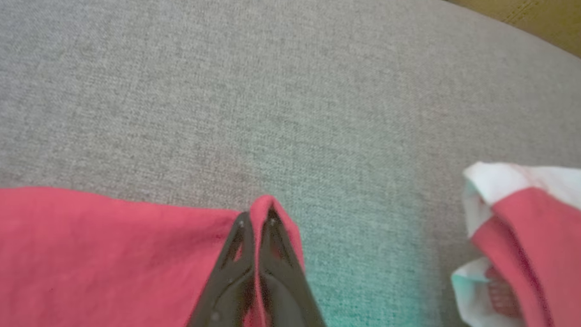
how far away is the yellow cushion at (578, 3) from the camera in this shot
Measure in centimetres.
It's roughly 29.0 cm from the lens.

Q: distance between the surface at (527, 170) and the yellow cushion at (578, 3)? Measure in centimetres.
They're about 29.6 cm apart.

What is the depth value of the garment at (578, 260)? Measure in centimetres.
About 7.6 cm from the camera.

